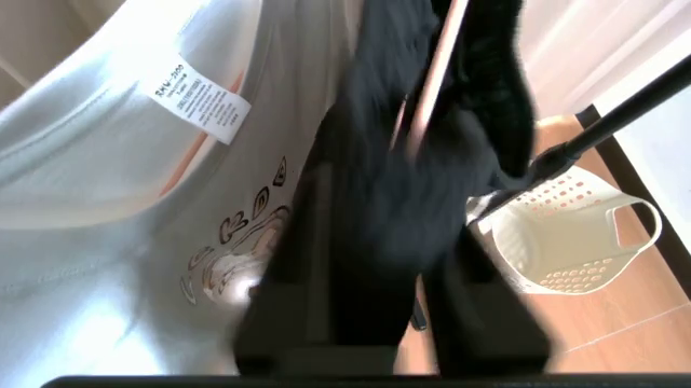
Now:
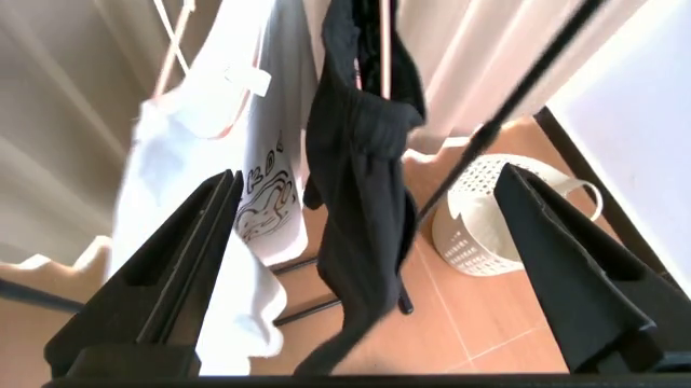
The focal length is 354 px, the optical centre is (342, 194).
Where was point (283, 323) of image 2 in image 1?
hidden
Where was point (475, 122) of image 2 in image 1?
hidden
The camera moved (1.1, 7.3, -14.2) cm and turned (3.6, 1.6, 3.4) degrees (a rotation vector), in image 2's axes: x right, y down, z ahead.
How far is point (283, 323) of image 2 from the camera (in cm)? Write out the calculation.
In image 1: hidden, so can't triangulate
Depth ≈ 107.8 cm
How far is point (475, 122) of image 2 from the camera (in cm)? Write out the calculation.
In image 1: hidden, so can't triangulate
Depth ≈ 117.2 cm
